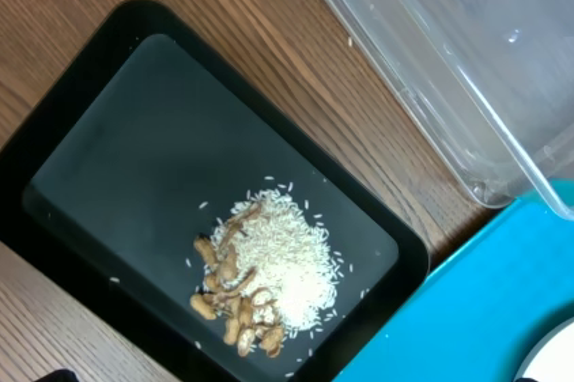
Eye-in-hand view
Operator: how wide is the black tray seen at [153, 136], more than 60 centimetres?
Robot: No.
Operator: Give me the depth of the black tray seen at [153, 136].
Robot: It's roughly 32.1 centimetres from the lens.
